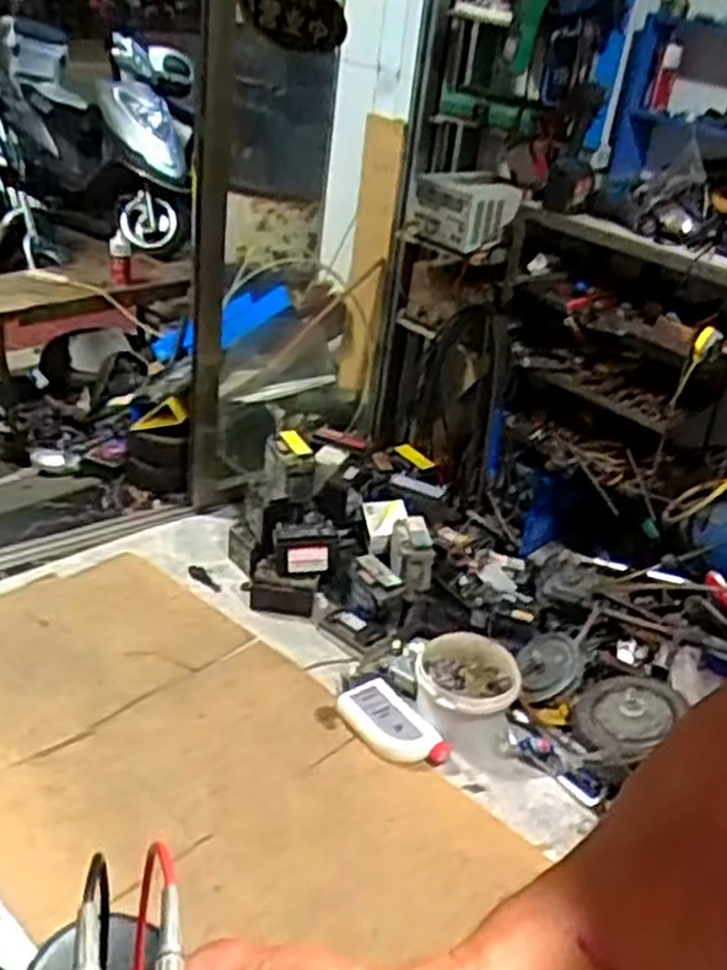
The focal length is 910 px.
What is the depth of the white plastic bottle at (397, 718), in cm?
181.8
